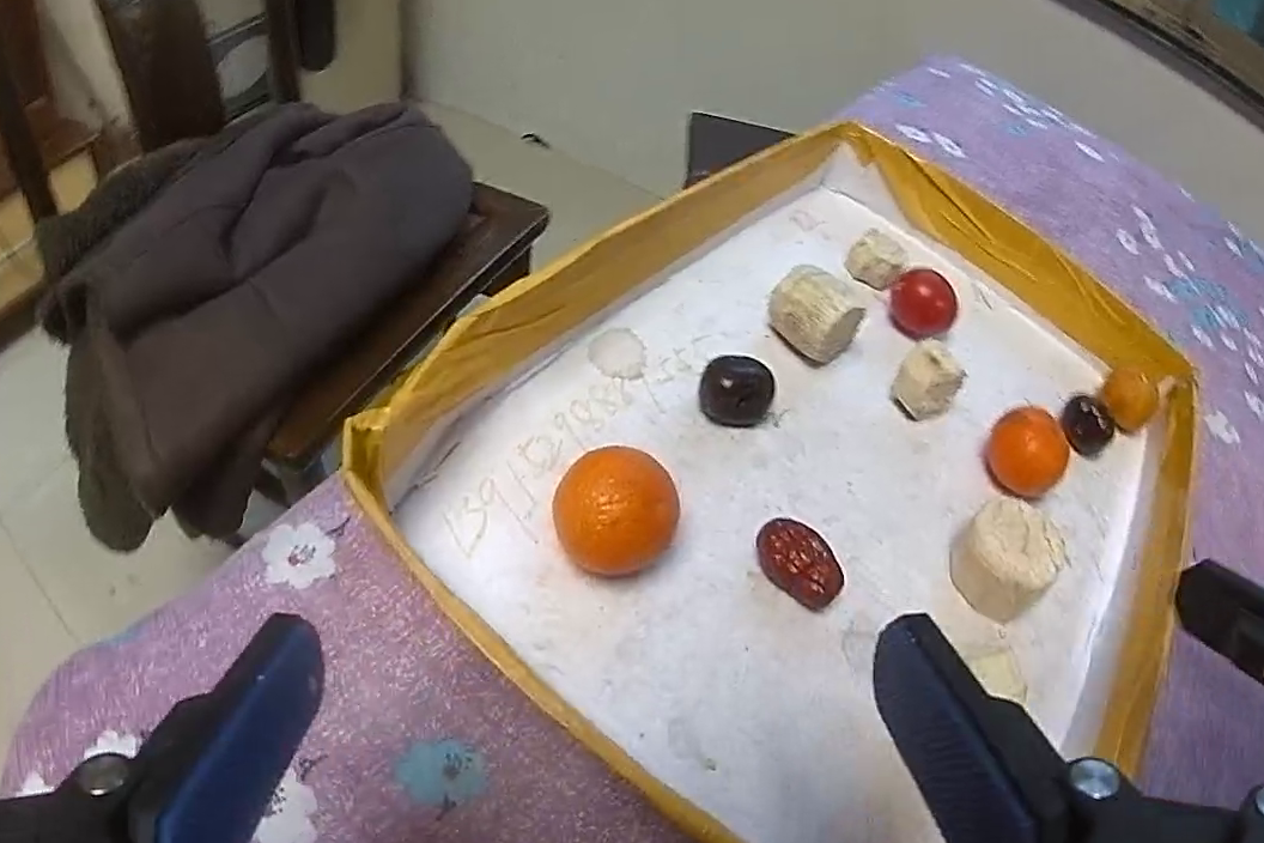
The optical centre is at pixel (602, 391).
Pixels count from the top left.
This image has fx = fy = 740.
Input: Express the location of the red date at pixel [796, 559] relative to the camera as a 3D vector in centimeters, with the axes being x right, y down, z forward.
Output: (5.8, 4.2, 20.3)
